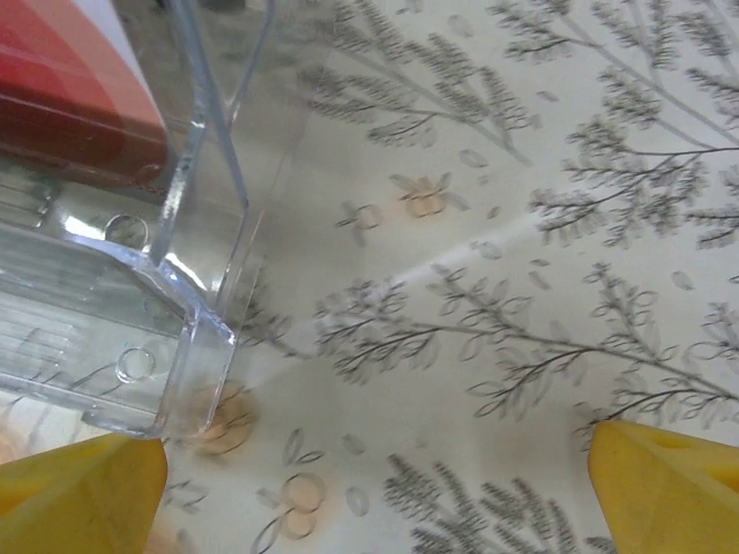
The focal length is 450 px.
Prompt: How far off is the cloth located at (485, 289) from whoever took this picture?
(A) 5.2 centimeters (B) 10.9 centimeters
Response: B

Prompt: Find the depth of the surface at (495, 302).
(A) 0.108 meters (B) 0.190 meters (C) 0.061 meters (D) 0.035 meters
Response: A

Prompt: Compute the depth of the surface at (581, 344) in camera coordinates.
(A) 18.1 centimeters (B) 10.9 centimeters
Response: B

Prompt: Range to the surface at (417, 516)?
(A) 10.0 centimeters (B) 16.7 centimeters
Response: A

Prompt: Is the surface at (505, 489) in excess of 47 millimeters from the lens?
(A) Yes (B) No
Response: A

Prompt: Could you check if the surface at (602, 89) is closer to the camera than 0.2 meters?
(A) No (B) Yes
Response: B

